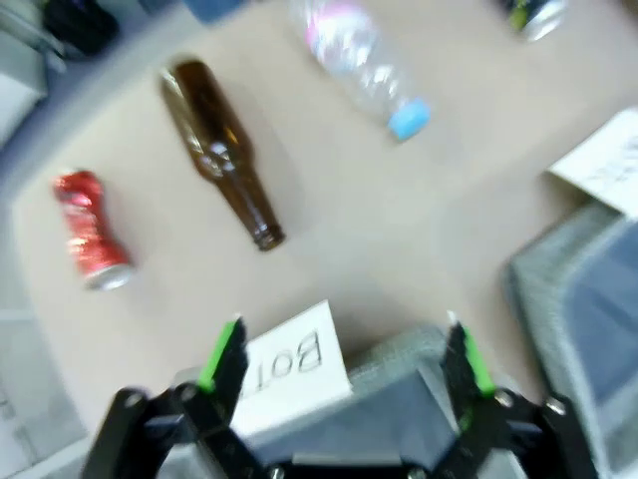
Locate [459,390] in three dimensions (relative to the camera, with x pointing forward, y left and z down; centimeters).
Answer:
(11.2, -4.8, 5.0)

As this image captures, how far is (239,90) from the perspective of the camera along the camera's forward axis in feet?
1.08

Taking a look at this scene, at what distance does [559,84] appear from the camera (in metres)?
0.28

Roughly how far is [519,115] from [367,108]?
14.6 cm

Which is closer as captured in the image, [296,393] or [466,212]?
[296,393]

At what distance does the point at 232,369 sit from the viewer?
121mm

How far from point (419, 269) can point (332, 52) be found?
0.20m

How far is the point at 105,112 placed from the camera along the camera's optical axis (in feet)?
1.17

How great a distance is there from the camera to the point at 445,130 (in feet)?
0.98

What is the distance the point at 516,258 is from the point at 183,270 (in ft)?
1.00

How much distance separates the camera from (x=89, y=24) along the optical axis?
4.016 ft

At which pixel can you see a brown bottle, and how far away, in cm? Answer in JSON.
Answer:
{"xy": [222, 150], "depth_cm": 28.3}

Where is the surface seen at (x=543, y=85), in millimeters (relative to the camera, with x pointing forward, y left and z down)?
(284, -221, -157)

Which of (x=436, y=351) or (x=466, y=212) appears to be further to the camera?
(x=466, y=212)

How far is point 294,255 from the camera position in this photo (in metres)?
0.32

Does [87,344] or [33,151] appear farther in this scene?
[33,151]

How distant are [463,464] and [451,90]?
1.030 feet

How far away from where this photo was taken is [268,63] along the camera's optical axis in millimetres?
326
